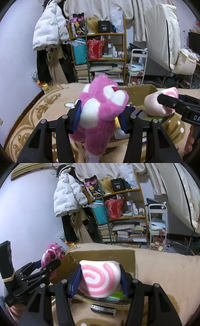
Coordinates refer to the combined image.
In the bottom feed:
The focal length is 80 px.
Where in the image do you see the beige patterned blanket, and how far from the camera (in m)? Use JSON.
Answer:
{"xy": [162, 269], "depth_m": 0.209}

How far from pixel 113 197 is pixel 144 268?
33.28 inches

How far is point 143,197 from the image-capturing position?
0.585 meters

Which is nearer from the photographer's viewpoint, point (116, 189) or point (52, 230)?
point (116, 189)

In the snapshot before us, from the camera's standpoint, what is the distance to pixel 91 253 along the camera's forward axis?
0.253 m

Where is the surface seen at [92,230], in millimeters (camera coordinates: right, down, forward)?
(-122, -261, 1255)

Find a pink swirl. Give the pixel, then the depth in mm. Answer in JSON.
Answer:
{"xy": [98, 272], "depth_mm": 96}

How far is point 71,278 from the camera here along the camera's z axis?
80 mm

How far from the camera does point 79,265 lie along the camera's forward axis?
0.358 feet

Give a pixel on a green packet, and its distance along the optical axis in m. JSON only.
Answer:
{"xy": [118, 293], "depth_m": 0.141}

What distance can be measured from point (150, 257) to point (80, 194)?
993 mm

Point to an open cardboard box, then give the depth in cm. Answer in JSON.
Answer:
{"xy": [100, 255], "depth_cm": 24.8}

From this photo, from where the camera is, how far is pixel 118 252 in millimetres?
219

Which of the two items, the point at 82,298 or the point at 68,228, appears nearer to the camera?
the point at 82,298

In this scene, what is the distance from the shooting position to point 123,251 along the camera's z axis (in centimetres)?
21.0

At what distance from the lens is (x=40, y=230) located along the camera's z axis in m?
0.926

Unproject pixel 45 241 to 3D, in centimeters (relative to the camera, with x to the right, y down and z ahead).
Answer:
(-87.1, -7.5, 101.2)

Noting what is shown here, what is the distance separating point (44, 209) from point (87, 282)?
1361 mm

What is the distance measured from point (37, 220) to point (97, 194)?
0.983 m

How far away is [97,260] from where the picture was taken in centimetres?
26.4
